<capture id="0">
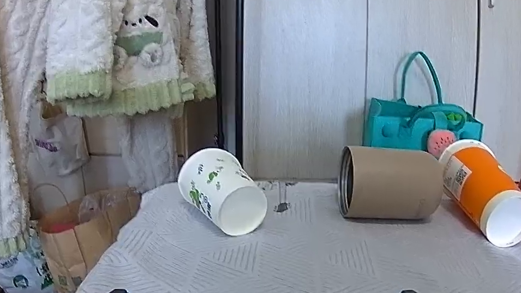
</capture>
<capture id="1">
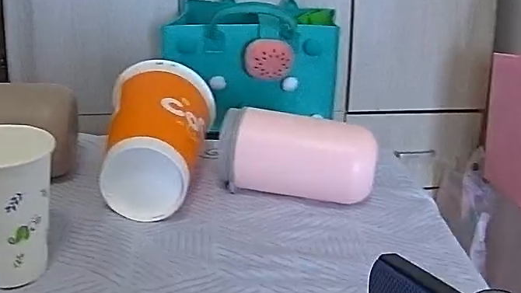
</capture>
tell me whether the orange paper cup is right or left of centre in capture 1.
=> left
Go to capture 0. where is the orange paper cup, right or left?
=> right
